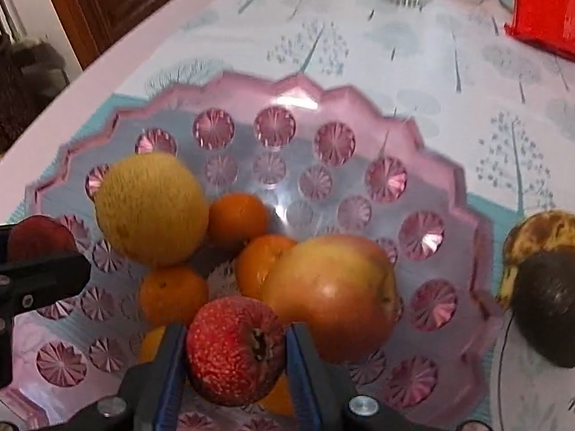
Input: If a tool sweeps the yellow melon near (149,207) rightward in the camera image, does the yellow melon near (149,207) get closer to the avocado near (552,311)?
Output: yes
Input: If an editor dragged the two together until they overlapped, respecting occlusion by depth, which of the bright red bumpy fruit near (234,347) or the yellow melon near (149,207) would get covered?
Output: the yellow melon
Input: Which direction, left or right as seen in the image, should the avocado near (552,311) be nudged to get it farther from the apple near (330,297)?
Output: right
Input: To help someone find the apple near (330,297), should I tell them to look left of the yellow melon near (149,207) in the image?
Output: no
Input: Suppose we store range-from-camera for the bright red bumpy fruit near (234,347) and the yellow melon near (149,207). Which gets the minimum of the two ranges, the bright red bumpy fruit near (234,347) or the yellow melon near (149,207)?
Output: the bright red bumpy fruit
